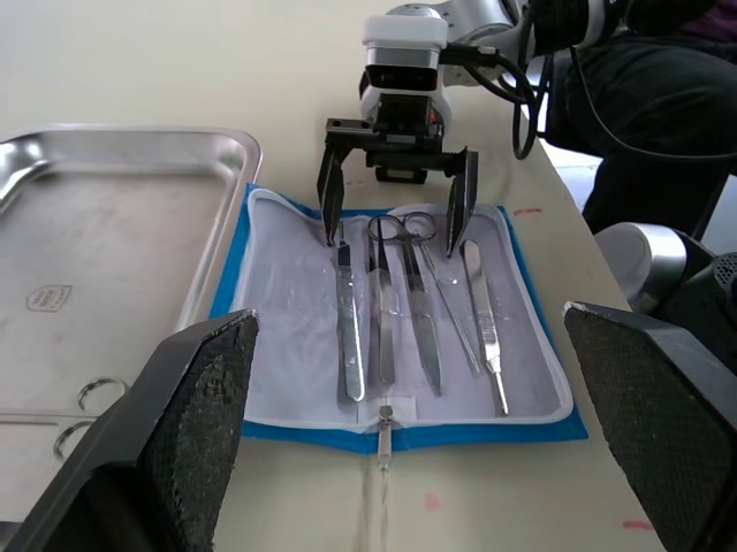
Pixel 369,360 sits 22.2 centimeters from the camera.
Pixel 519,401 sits 21.0 centimeters from the camera.
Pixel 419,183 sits 32.8 centimeters from the camera.
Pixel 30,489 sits 19.3 centimeters from the camera.
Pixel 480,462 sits 19.6 centimeters from the camera.
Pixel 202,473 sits 6.8 centimeters from the camera.
